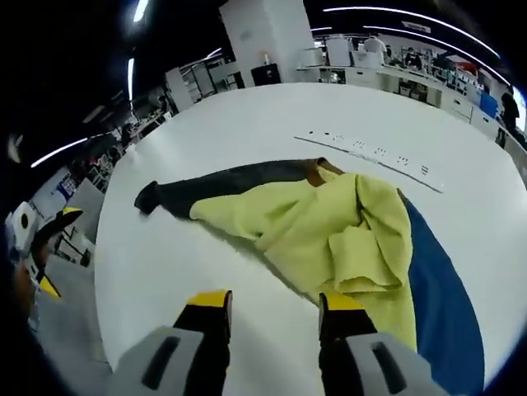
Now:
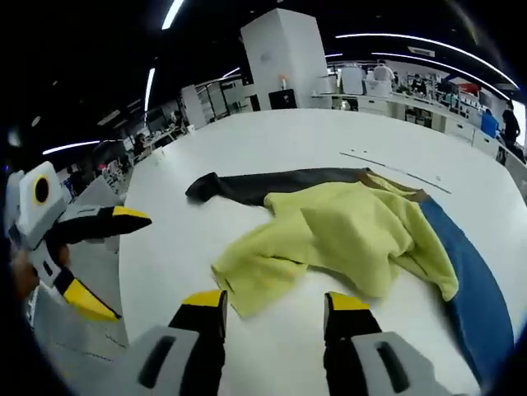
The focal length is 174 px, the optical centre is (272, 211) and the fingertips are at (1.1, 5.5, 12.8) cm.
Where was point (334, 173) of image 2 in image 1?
[281, 169]
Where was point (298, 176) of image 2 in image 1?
[232, 177]
